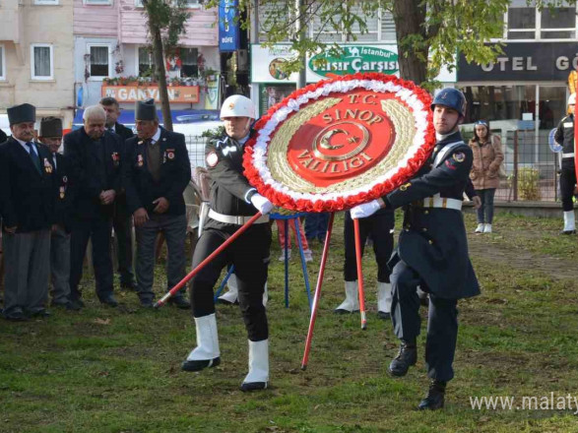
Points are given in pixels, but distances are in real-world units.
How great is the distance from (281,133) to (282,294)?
13.5ft

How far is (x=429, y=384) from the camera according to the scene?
7409mm

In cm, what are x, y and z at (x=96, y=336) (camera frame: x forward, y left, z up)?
(942, 168, -105)

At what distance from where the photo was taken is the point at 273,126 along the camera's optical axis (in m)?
7.89

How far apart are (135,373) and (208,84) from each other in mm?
33668

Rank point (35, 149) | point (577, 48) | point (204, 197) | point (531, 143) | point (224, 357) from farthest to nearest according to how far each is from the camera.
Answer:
point (577, 48) > point (531, 143) > point (204, 197) > point (35, 149) > point (224, 357)

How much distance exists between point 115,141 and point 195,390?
421 cm

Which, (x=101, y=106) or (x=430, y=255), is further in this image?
(x=101, y=106)

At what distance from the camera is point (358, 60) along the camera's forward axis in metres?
37.4

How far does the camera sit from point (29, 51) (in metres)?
41.8

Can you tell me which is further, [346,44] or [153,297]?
[346,44]

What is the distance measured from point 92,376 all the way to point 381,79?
120 inches

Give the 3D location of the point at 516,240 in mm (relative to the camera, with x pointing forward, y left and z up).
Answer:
(16919, -3599, -382)

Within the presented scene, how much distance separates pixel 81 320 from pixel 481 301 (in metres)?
4.18

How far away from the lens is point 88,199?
10.9 m

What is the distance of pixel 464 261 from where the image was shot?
6.91m

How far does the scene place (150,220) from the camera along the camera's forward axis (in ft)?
35.1

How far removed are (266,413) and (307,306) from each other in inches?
165

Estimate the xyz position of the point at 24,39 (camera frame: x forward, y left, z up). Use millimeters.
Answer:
(41726, 10290, 6867)

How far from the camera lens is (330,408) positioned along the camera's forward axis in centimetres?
686

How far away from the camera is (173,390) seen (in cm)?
737

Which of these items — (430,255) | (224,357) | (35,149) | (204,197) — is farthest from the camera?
(204,197)

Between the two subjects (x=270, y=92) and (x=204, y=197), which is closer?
(x=204, y=197)
